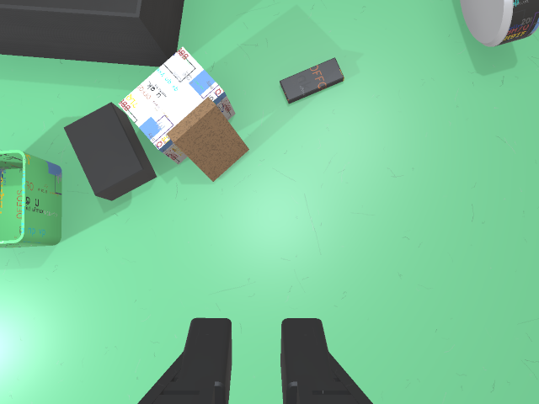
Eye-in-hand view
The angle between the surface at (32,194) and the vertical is 0 deg.
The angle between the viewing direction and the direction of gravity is 9 deg.
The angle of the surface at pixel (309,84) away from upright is 90 deg.
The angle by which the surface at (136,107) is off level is 0 deg.
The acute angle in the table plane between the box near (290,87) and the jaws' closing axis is 23 deg.
